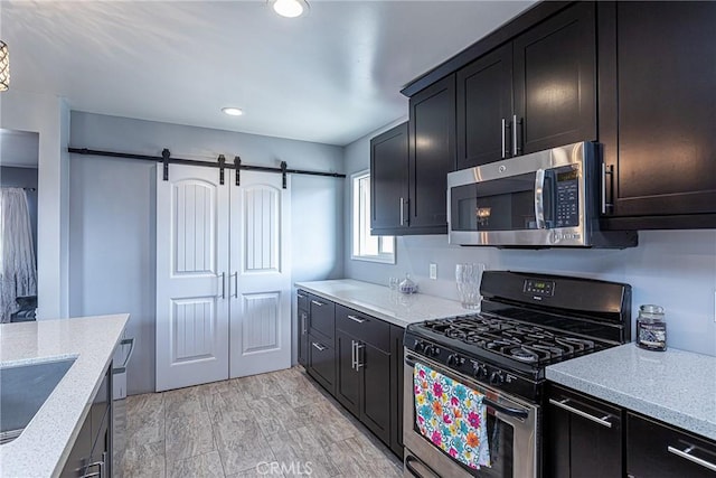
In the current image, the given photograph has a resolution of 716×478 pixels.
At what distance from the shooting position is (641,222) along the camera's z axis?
132cm

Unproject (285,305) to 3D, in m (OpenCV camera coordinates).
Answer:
(-0.77, 0.71, 3.86)

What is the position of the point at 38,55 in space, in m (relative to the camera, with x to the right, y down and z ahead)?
(-1.87, -1.07, 2.11)

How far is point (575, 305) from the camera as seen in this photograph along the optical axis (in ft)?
5.75

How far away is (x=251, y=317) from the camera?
3.68m

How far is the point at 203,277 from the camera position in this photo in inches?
136

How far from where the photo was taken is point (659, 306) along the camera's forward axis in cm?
154

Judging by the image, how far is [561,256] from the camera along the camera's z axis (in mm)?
1944

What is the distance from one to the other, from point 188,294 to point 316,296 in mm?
1206

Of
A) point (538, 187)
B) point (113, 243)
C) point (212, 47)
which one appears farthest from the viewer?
point (113, 243)

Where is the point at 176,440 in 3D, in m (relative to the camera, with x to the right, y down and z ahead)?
(-1.25, 1.39, 2.49)

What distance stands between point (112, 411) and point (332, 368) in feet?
5.22

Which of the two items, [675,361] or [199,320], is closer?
[675,361]

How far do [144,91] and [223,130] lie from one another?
3.26 feet

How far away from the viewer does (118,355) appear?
201 centimetres

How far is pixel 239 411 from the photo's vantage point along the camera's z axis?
2.90 meters

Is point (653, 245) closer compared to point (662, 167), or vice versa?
point (662, 167)

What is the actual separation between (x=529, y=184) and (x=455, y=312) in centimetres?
98

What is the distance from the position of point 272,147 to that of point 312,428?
107 inches

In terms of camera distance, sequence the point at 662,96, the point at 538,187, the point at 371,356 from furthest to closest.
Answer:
the point at 371,356, the point at 538,187, the point at 662,96

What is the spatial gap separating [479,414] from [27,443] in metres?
1.44

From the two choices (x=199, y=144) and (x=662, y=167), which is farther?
(x=199, y=144)

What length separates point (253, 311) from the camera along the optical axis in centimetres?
370
